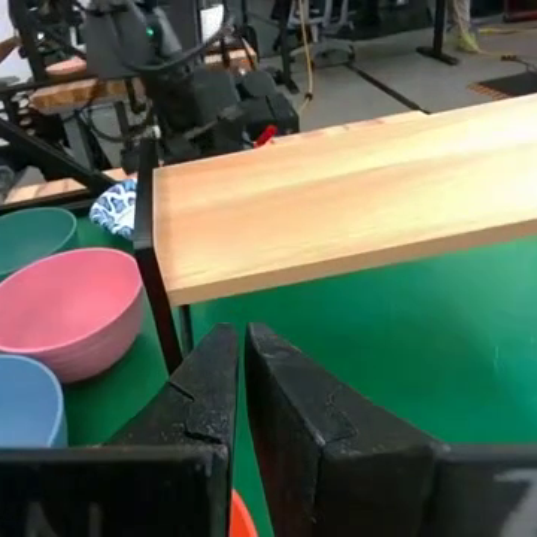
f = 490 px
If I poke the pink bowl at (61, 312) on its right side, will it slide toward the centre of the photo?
No.

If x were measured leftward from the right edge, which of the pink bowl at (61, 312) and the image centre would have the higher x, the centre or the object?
The object.

